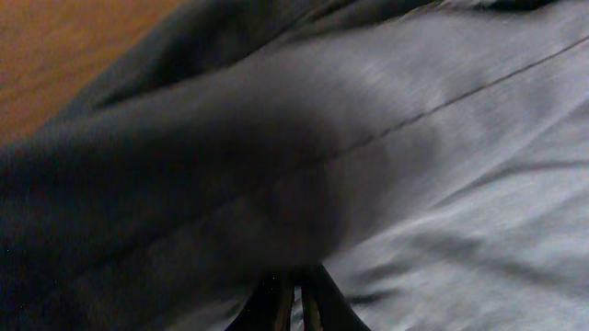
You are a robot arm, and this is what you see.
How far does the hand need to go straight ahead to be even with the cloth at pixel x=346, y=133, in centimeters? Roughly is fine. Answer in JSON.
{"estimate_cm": 3}
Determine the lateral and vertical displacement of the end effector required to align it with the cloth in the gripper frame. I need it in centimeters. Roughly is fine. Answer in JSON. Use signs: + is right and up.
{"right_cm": 2, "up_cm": 4}
